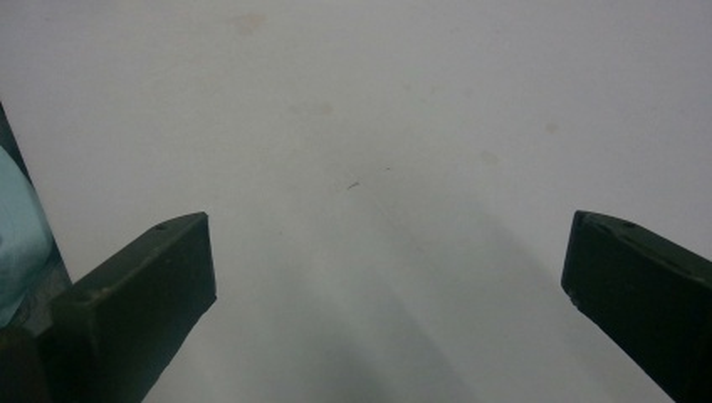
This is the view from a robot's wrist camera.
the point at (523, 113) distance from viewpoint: 7.8 in
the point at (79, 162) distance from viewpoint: 6.9 in
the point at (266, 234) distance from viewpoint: 6.2 in
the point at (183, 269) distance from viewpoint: 3.1 in
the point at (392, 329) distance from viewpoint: 5.5 in
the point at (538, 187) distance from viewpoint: 6.8 in
